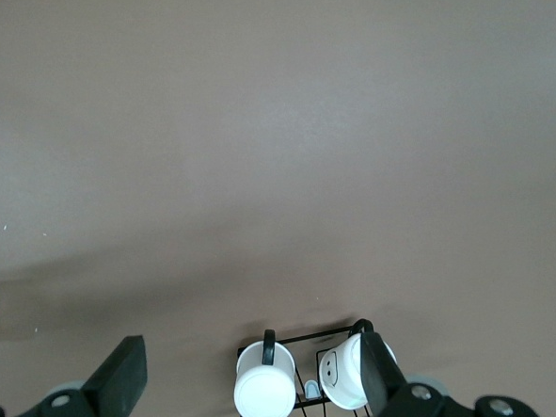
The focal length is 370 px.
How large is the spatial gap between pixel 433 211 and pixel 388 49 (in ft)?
0.927

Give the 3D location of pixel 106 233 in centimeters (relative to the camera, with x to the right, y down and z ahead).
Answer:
(-29.0, 4.3, 61.4)

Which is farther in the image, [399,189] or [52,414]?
[399,189]

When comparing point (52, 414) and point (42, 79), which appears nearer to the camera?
point (52, 414)

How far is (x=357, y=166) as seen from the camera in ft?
2.019

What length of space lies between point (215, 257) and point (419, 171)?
378 millimetres

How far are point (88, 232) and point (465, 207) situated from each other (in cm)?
64.8

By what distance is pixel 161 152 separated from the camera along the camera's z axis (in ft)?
1.970

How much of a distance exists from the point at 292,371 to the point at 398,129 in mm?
425

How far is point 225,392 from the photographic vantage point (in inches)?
25.86

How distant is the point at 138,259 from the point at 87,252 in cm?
8.8

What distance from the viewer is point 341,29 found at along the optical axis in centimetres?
58.5

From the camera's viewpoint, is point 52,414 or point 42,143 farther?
point 42,143

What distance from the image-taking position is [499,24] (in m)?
0.593

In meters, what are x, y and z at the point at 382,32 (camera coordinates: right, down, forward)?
(0.170, -0.287, 0.588)

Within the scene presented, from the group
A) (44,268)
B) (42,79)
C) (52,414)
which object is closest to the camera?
(52,414)

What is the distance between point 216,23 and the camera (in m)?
0.577

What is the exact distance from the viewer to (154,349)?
2.106ft

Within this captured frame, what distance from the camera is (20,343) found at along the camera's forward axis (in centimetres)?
63.1

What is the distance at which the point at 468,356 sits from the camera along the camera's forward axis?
0.666 m

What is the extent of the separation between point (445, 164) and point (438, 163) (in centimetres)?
1.2

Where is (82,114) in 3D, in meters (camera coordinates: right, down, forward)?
(-0.318, -0.153, 0.588)

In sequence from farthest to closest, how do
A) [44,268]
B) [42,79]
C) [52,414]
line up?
[44,268]
[42,79]
[52,414]
